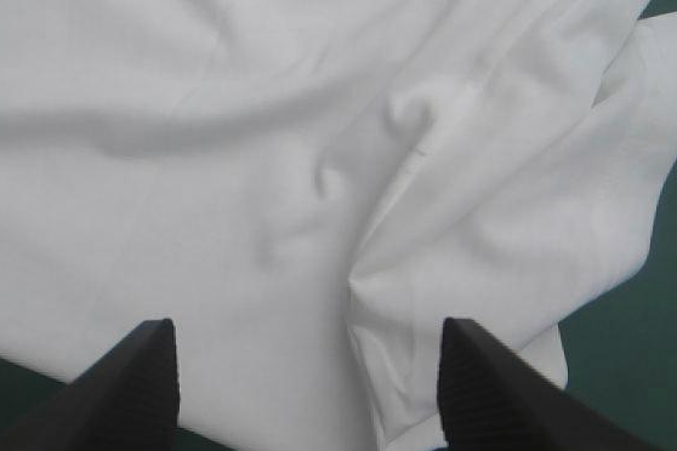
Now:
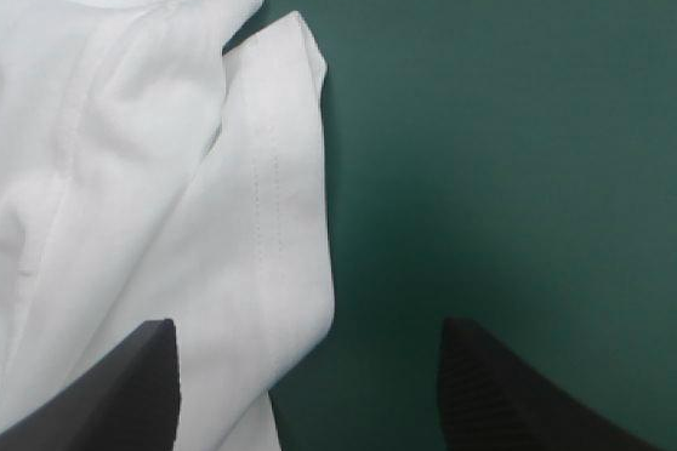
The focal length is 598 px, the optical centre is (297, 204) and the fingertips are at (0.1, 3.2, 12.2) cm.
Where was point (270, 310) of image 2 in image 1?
[602, 240]
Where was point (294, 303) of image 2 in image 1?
[620, 241]
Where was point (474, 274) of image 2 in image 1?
out of view
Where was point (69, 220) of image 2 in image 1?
[472, 121]
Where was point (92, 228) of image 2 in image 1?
[500, 131]
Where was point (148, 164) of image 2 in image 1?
[564, 93]
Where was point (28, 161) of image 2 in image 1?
[450, 67]
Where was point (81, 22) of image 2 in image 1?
out of view
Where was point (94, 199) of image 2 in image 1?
[503, 110]
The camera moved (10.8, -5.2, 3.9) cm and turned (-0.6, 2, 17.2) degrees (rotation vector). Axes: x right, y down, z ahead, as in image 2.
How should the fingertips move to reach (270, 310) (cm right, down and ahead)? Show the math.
Same point in image 1: (602, 240)
Lens distortion: small
Without the rotation = (602, 240) rotated by (0.6, -2, -17.2) degrees = (573, 146)
Shift in x = 573 - 270 = 303 px
Pixels from centre = 573 - 297 = 276 px
Depth = (focal length * move right - pixels from centre * move ahead) / shift = (598 * 10.8 - 276 * 3.9) / 303 = (6458.4 - 1076.4) / 303 = 5382 / 303 = 17.8 cm
Right of the camera = (x - centre x) * depth / focal length = (270 - 297) * 17.8 / 598 = -0.8 cm
Down from the camera = (y - centre y) * depth / focal length = (310 - 204) * 17.8 / 598 = 3.2 cm
From the fingertips = (right, down, depth) - fingertips = (-0.8, 3.2, 17.8) - (0.1, 3.2, 12.2) = (-0.9, 0.0, 5.6) cm
Between the fingers? no
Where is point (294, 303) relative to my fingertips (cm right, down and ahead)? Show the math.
Same point in image 1: (620, 241)
Lens distortion: small
Without the rotation = (620, 241) rotated by (0.6, -2, -17.2) degrees = (590, 142)
Shift in x = 590 - 294 = 296 px
Pixels from centre = 590 - 297 = 293 px
Depth = (focal length * move right - pixels from centre * move ahead) / shift = (598 * 10.8 - 293 * 3.9) / 296 = (6458.4 - 1142.7) / 296 = 5315.7 / 296 = 18.0 cm
Right of the camera = (x - centre x) * depth / focal length = (294 - 297) * 18.0 / 598 = -0.1 cm
Down from the camera = (y - centre y) * depth / focal length = (303 - 204) * 18.0 / 598 = 3.0 cm
From the fingertips = (right, down, depth) - fingertips = (-0.1, 3.0, 18.0) - (0.1, 3.2, 12.2) = (-0.2, -0.2, 5.8) cm
Between the fingers? no
